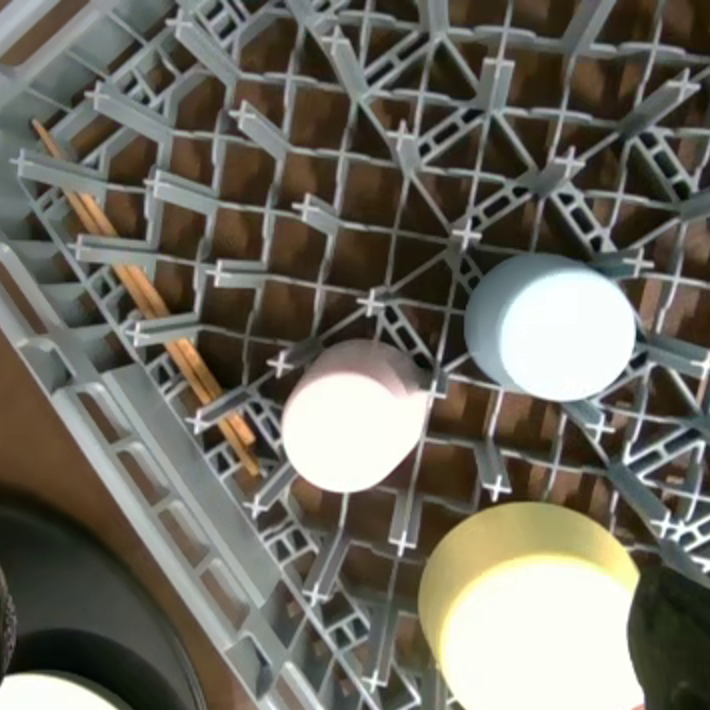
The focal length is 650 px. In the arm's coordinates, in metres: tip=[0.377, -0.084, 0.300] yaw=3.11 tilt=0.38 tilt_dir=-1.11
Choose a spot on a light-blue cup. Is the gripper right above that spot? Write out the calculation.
Light-blue cup: at (549, 327)
Spot straight below the gripper: (404, 389)
Gap right in the picture ≈ 0.061 m
Gap up in the picture ≈ 0.031 m
Picture right, in the arm's axes = (cos(yaw), sin(yaw)) = (cos(3.11), sin(3.11)) = (-1.000, 0.032)
Picture up, in the arm's axes = (-sin(yaw), cos(yaw)) = (-0.032, -1.000)
Move = gap right * picture right + gap up * picture up = 0.061 * (-1.000, 0.032) + 0.031 * (-0.032, -1.000) = (-0.062, -0.029) m
Goal = tip + move = (0.377, -0.084) + (-0.062, -0.029) = (0.315, -0.113) m
Length of the move = sqrt((-0.062)^2 + (-0.029)^2) = 0.068 m
Lined up (within 0.02 m)? 0.068 >= 0.02, so no
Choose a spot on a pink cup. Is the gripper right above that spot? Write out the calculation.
Pink cup: at (353, 417)
Spot straight below the gripper: (404, 389)
Gap right in the picture ≈ -0.023 m
Gap up in the picture ≈ -0.012 m
Picture right, in the arm's axes = (cos(yaw), sin(yaw)) = (cos(3.11), sin(3.11)) = (-1.000, 0.032)
Picture up, in the arm's axes = (-sin(yaw), cos(yaw)) = (-0.032, -1.000)
Move = gap right * picture right + gap up * picture up = -0.023 * (-1.000, 0.032) + (-0.012) * (-0.032, -1.000) = (0.023, 0.011) m
Goal = tip + move = (0.377, -0.084) + (0.023, 0.011) = (0.400, -0.073) m
Length of the move = sqrt(0.023^2 + 0.011^2) = 0.025 m
Lined up (within 0.02 m)? 0.025 >= 0.02, so no
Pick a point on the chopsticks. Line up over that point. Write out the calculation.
Chopsticks: at (153, 301)
Spot straight below the gripper: (404, 389)
Gap right in the picture ≈ -0.161 m
Gap up in the picture ≈ 0.041 m
Picture right, in the arm's axes = (cos(yaw), sin(yaw)) = (cos(3.11), sin(3.11)) = (-1.000, 0.032)
Picture up, in the arm's axes = (-sin(yaw), cos(yaw)) = (-0.032, -1.000)
Move = gap right * picture right + gap up * picture up = -0.161 * (-1.000, 0.032) + 0.041 * (-0.032, -1.000) = (0.160, -0.046) m
Goal = tip + move = (0.377, -0.084) + (0.160, -0.046) = (0.537, -0.130) m
Length of the move = sqrt(0.160^2 + (-0.046)^2) = 0.166 m
Lined up before the move (within 0.02 m)? 0.166 >= 0.02, so no
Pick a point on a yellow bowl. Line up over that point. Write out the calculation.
Yellow bowl: at (523, 613)
Spot straight below the gripper: (404, 389)
Gap right in the picture ≈ 0.057 m
Gap up in the picture ≈ -0.105 m
Picture right, in the arm's axes = (cos(yaw), sin(yaw)) = (cos(3.11), sin(3.11)) = (-1.000, 0.032)
Picture up, in the arm's axes = (-sin(yaw), cos(yaw)) = (-0.032, -1.000)
Move = gap right * picture right + gap up * picture up = 0.057 * (-1.000, 0.032) + (-0.105) * (-0.032, -1.000) = (-0.054, 0.107) m
Goal = tip + move = (0.377, -0.084) + (-0.054, 0.107) = (0.323, 0.023) m
Length of the move = sqrt((-0.054)^2 + 0.107^2) = 0.120 m
Lined up before the move (within 0.02 m)? 0.120 >= 0.02, so no
